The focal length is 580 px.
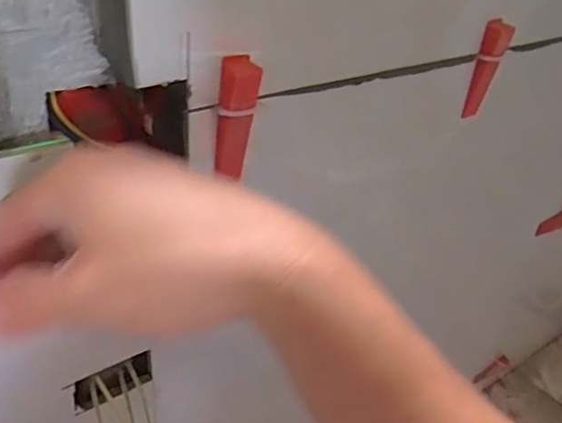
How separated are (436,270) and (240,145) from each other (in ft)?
3.505

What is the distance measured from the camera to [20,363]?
0.340 m

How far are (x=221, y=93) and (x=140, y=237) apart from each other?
157 mm

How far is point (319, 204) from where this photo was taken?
4.713ft

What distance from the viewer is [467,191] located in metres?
1.206

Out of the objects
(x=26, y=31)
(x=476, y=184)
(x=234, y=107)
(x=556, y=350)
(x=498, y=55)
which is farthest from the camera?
(x=476, y=184)

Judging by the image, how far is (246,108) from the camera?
1.130 ft

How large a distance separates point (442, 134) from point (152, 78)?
97.0cm

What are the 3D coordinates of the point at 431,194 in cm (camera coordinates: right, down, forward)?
(33.0, -3.5, 127.3)

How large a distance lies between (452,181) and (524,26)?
14.66 inches

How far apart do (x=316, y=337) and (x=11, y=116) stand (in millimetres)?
197

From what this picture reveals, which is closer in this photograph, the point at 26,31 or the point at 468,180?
the point at 26,31

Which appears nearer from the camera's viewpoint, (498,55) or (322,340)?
(322,340)

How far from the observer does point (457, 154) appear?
46.63 inches

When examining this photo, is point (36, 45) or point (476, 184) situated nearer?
point (36, 45)

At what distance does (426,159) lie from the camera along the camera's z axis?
4.100 ft

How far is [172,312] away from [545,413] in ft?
2.948

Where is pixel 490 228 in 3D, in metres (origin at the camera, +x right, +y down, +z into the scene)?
(0.432, 0.037, 1.198)

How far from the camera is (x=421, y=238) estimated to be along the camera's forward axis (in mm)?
1347

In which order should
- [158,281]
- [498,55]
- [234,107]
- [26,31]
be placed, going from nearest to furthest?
[158,281]
[26,31]
[234,107]
[498,55]

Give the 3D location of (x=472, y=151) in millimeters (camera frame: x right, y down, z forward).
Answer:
(377, -115, 1157)

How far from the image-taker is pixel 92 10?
0.293 m

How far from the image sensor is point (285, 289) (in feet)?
0.649
